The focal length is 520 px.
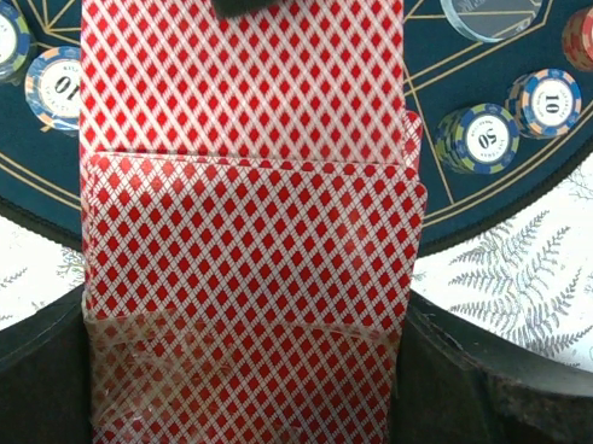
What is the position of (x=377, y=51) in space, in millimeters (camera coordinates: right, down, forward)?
(15, -33, 101)

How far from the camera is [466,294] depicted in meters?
0.348

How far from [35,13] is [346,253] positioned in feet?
0.802

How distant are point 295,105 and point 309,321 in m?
0.043

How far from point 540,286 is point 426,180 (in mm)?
112

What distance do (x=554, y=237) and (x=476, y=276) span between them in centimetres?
6.1

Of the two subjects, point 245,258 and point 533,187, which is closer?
point 245,258

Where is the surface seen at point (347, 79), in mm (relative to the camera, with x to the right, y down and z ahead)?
(9, -27, 101)

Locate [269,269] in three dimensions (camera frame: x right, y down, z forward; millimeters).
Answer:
(-5, 9, 102)

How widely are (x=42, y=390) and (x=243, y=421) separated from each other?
43 millimetres

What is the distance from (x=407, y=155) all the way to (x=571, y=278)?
0.312 meters

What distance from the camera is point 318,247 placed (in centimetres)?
10.2

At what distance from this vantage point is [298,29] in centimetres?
10.0

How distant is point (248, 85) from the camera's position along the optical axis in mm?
99

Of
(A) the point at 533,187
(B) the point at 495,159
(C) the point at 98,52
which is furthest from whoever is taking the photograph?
(A) the point at 533,187

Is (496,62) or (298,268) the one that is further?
(496,62)

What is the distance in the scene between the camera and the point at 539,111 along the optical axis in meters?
0.323

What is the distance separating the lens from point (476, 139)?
0.308m

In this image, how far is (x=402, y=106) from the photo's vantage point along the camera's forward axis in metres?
0.103

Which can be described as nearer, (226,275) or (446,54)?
(226,275)

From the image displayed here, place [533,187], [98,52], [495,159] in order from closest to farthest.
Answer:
[98,52] → [495,159] → [533,187]

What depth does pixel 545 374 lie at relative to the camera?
0.249 feet

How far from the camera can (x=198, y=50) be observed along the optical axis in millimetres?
98
